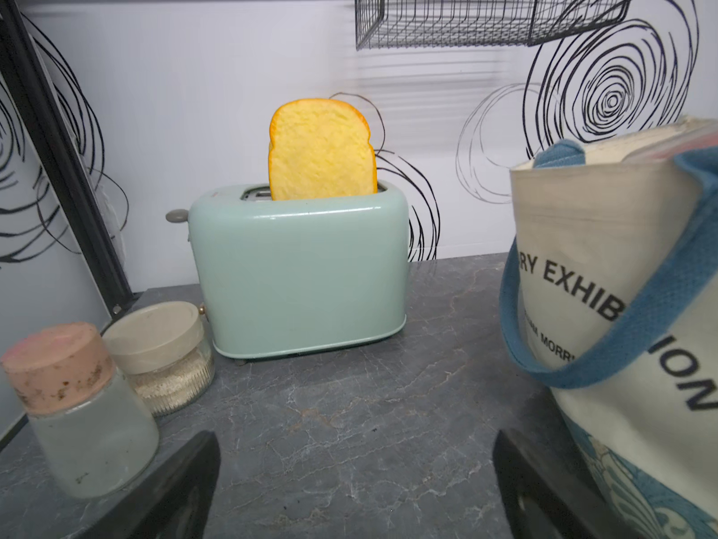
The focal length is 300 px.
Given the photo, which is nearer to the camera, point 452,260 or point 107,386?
point 107,386

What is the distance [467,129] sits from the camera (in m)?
0.533

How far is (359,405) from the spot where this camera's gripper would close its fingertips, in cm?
20.0

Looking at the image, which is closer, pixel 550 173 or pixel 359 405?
pixel 550 173

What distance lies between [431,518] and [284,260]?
0.219 m

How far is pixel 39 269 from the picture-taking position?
38.4cm

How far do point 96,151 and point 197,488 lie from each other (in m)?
0.569

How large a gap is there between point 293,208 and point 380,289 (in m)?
0.118

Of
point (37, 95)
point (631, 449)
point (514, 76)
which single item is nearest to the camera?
point (631, 449)

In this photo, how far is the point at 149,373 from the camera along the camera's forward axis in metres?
0.253

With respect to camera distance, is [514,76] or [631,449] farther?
[514,76]

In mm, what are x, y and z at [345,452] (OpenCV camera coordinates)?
(-11, 140, 244)

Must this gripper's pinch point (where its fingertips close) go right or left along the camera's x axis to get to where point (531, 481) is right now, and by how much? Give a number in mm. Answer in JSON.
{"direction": "right", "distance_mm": 45}

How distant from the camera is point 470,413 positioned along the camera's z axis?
0.890 ft

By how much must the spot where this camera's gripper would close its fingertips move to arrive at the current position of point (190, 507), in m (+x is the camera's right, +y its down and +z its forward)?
(-0.044, 0.008, -0.015)

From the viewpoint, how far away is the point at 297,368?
1.068 feet

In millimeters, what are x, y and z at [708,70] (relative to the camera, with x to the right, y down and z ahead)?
(617, -328, 546)

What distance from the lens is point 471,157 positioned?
1.811ft

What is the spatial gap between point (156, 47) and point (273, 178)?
0.319 metres

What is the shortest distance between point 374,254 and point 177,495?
244mm

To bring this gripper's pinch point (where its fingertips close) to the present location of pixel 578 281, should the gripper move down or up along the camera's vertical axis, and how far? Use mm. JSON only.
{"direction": "up", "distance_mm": 45}

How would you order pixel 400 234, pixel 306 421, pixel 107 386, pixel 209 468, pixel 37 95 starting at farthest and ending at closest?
1. pixel 37 95
2. pixel 400 234
3. pixel 306 421
4. pixel 107 386
5. pixel 209 468

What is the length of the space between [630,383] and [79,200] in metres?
0.641

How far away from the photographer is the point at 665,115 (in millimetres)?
569

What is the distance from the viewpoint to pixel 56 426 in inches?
7.49

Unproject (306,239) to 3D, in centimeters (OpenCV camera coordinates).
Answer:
(-4.9, -2.5, 27.8)

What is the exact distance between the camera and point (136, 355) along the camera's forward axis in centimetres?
24.7
